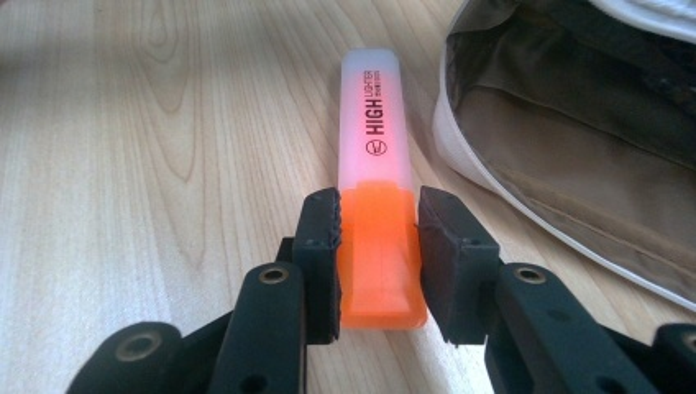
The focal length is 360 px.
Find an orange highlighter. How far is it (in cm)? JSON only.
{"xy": [383, 302], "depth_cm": 8.2}
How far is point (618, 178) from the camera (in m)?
0.14
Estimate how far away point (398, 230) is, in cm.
8.9
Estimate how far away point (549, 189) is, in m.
0.13
